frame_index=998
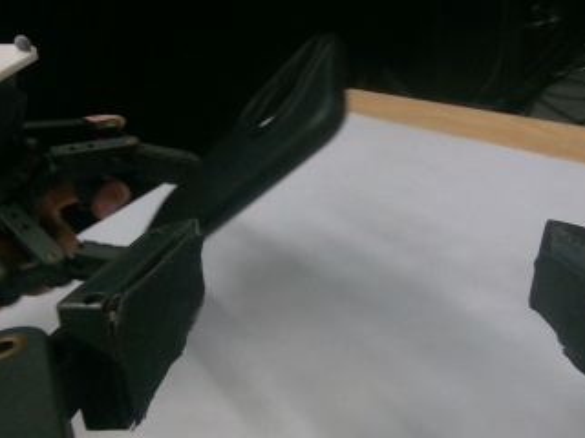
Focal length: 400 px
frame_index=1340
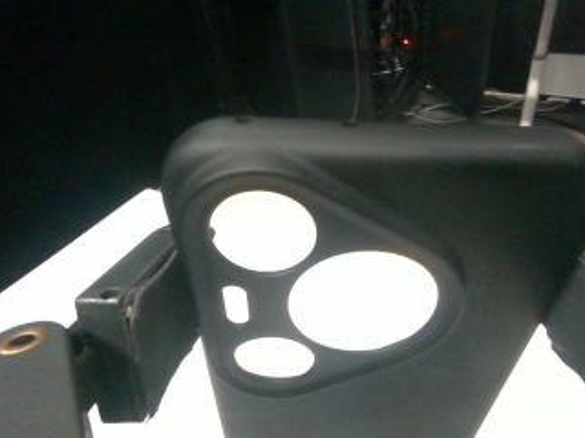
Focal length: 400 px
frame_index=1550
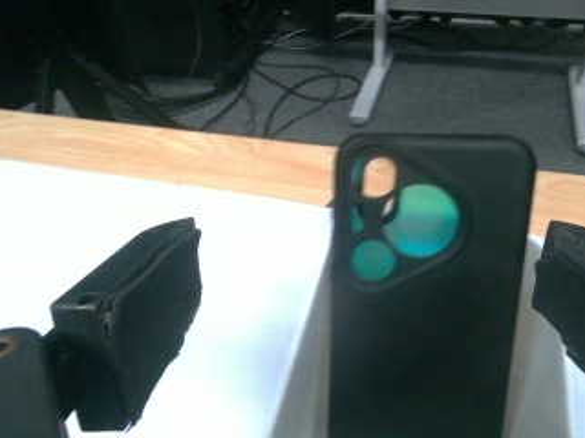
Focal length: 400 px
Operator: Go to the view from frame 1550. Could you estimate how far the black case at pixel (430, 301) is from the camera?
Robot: 15.9 centimetres.
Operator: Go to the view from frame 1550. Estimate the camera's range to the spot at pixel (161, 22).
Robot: Looks like 136.9 centimetres.
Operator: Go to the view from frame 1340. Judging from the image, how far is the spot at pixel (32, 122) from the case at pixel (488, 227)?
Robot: Estimated: 118.2 centimetres.
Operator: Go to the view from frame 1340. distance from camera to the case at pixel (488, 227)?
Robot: 6.9 centimetres, roughly.
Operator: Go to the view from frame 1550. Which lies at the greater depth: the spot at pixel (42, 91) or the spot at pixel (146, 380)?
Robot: The spot at pixel (42, 91) is deeper.
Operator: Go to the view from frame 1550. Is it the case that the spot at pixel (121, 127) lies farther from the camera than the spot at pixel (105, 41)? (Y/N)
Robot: N
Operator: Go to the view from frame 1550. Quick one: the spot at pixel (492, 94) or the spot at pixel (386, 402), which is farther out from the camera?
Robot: It would be the spot at pixel (492, 94).
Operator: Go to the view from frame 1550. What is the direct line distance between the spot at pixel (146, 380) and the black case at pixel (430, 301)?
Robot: Estimated: 11.8 centimetres.
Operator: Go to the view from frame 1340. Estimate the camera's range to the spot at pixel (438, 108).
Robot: Looks like 191.8 centimetres.
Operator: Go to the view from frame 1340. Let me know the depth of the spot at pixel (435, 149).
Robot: Roughly 6.5 centimetres.
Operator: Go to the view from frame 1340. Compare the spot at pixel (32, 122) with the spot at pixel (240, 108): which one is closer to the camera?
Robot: The spot at pixel (32, 122) is in front.
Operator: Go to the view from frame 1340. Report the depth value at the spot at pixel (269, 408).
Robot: Around 9.4 centimetres.
